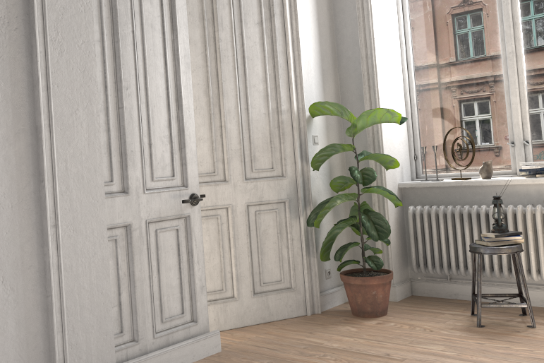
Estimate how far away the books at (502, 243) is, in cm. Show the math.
Opposite edges: (475, 243), (523, 241)
Actual size ≈ 33.6 cm
Size in the image = √((523 − 475)² + (243 − 241)²) = 48 px
Focal length ≈ 630 px
Depth = focal length × actual size / size in the image = 630 × 33.6 / 48 = 441.0 cm
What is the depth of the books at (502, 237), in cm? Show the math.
Opposite edges: (480, 237), (523, 236)
Actual size ≈ 29.7 cm
Size in the image = √((523 − 480)² + (237 − 236)²) = 43 px
Depth = focal length × actual size / size in the image = 630 × 29.7 / 43 = 435.1 cm
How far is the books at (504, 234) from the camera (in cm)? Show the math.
Opposite edges: (480, 236), (522, 233)
Actual size ≈ 28.7 cm
Size in the image = √((522 − 480)² + (236 − 233)²) = 42 px
Depth = focal length × actual size / size in the image = 630 × 28.7 / 42 = 430.5 cm
